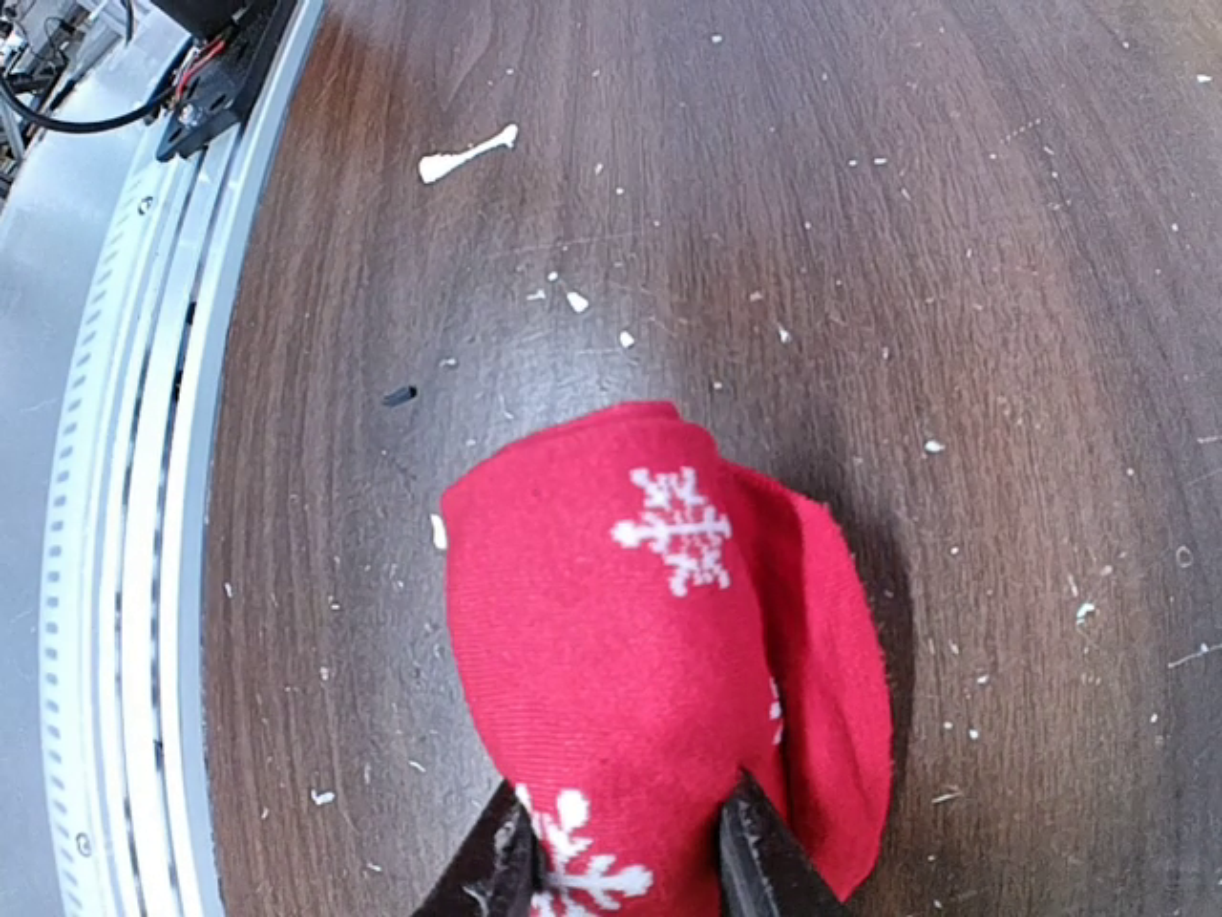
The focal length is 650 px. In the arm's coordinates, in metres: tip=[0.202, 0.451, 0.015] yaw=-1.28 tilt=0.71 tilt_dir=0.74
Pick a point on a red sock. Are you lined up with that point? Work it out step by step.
Red sock: pixel (638, 581)
Spot straight below the gripper: (629, 803)
Offset right in the image ≈ 0.012 m
Offset up in the image ≈ 0.035 m
Image right, in the arm's axes = (cos(yaw), sin(yaw)) = (cos(-1.28), sin(-1.28)) = (0.287, -0.958)
Image up, in the arm's axes = (-sin(yaw), cos(yaw)) = (0.958, 0.287)
Move = offset right × image right + offset up × image up = 0.012 × (0.287, -0.958) + 0.035 × (0.958, 0.287) = (0.037, -0.001) m
Target = tip + move = (0.202, 0.451) + (0.037, -0.001) = (0.239, 0.450) m
Length of the move = √(0.037² + (-0.001)²) = 0.037 m
Lined up (within 0.02 m)? 0.037 ≥ 0.02, so no
